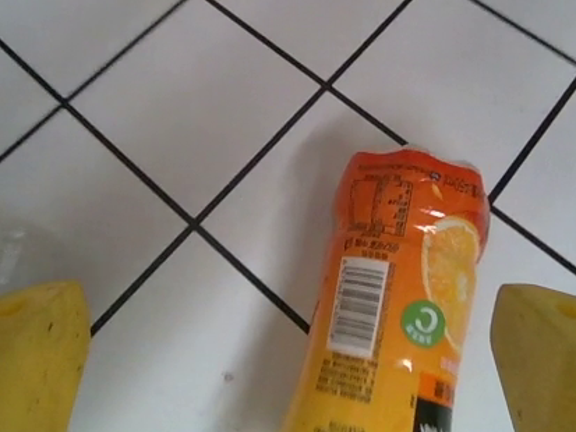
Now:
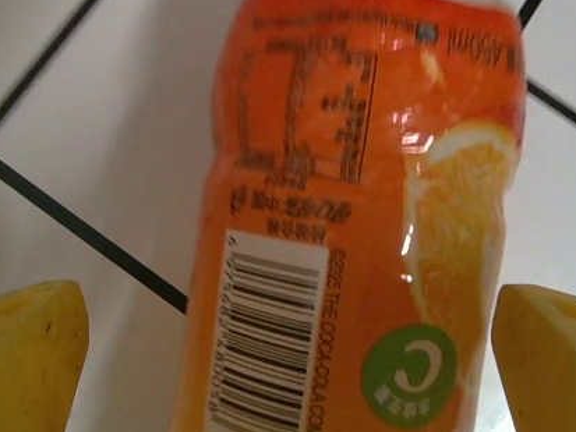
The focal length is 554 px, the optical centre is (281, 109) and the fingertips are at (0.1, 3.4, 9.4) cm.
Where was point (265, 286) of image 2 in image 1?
[359, 279]
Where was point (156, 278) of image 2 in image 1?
[289, 308]
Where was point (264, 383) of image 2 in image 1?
[356, 321]
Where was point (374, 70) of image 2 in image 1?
[411, 189]
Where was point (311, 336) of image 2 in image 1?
[379, 300]
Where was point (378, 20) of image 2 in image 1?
[414, 169]
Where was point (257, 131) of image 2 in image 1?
[358, 213]
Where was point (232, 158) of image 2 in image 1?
[345, 226]
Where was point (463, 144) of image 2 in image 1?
[450, 225]
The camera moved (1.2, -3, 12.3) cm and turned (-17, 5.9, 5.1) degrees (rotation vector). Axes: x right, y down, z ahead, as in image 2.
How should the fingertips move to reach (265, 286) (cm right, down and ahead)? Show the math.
Match in image 1: (359, 279)
Lens distortion: small
Without the rotation = (359, 279) rotated by (17, -5.9, -5.1) degrees = (306, 104)
Shift in y = 104 - 286 = -182 px
Pixels from centre = 104 - 109 = -5 px
Depth = (focal length * move down - pixels from centre * move ahead) / shift = (554 * (-3) - (-5) * 12.3) / (-182) = (-1662 - (-61.5)) / (-182) = -1600.5 / (-182) = 8.8 cm
Right of the camera = (x - centre x) * depth / focal length = (265 - 281) * 8.8 / 554 = -0.3 cm
Down from the camera = (y - centre y) * depth / focal length = (286 - 109) * 8.8 / 554 = 2.8 cm
From the fingertips = (right, down, depth) - fingertips = (-0.3, 2.8, 8.8) - (0.1, 3.4, 9.4) = (-0.4, -0.6, -0.6) cm
Would the fingertips close on that exact spot? yes
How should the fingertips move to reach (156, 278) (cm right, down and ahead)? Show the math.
Match in image 1: (289, 308)
Lens distortion: small
Without the rotation = (289, 308) rotated by (17, -5.9, -5.1) degrees = (242, 137)
Shift in y = 137 - 278 = -141 px
Pixels from centre = 137 - 109 = 28 px
Depth = (focal length * move down - pixels from centre * move ahead) / shift = (554 * (-3) - 28 * 12.3) / (-141) = (-1662 - 344.4) / (-141) = -2006.4 / (-141) = 14.2 cm
Right of the camera = (x - centre x) * depth / focal length = (156 - 281) * 14.2 / 554 = -3.2 cm
Down from the camera = (y - centre y) * depth / focal length = (278 - 109) * 14.2 / 554 = 4.3 cm
From the fingertips = (right, down, depth) - fingertips = (-3.2, 4.3, 14.2) - (0.1, 3.4, 9.4) = (-3.3, 0.9, 4.8) cm
Would the fingertips close on that exact spot? no
